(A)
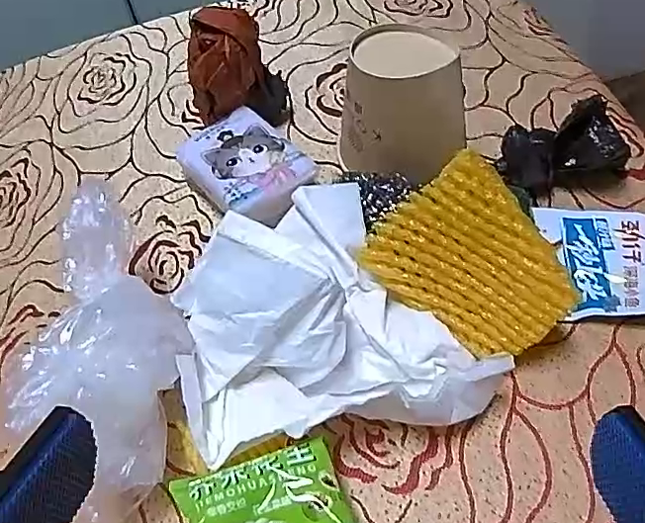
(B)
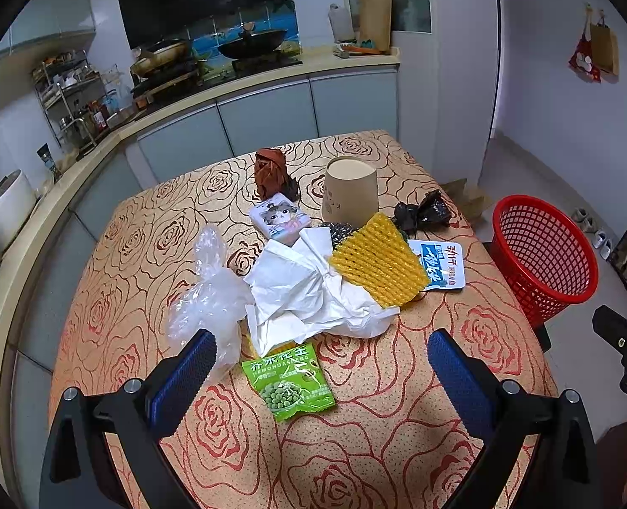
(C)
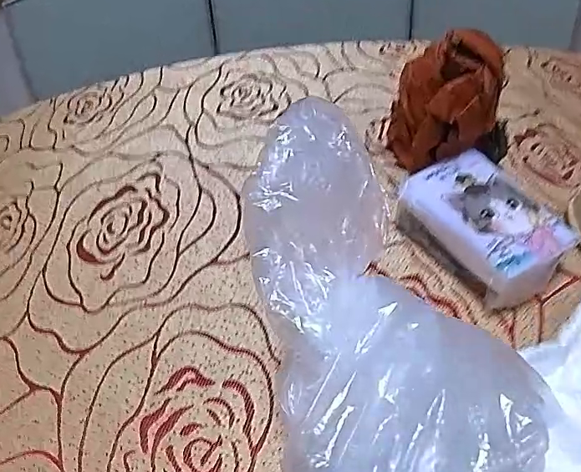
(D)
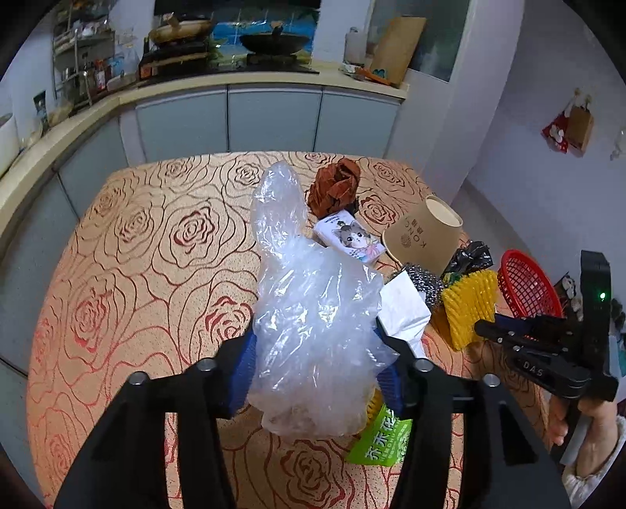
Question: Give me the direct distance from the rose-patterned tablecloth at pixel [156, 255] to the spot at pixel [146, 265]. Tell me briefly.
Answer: About 0.018 meters, straight-line.

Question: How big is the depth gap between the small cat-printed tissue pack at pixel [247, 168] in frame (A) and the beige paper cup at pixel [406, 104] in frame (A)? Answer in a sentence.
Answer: The small cat-printed tissue pack at pixel [247, 168] in frame (A) is 0.054 meters farther back.

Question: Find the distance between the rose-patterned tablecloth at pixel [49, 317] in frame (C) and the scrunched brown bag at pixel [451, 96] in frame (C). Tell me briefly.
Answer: Estimated: 0.219 meters.

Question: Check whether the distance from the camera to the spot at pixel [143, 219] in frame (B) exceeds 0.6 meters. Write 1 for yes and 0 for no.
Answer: 0

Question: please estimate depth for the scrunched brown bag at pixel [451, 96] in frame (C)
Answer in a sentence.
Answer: Its depth is about 0.227 meters.

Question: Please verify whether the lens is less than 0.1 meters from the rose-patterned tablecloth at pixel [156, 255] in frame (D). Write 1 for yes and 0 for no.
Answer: 0

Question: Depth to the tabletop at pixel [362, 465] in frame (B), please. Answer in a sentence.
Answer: I'd estimate 0.148 meters.

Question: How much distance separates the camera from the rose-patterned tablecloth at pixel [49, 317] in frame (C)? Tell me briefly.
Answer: Close to 0.239 meters.

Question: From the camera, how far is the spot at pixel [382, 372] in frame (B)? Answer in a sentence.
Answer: The spot at pixel [382, 372] in frame (B) sits about 0.198 meters away.

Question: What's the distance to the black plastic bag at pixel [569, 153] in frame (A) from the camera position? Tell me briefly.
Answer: Maybe 0.290 meters.

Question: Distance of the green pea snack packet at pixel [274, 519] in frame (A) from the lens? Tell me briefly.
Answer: 0.196 meters from the camera.

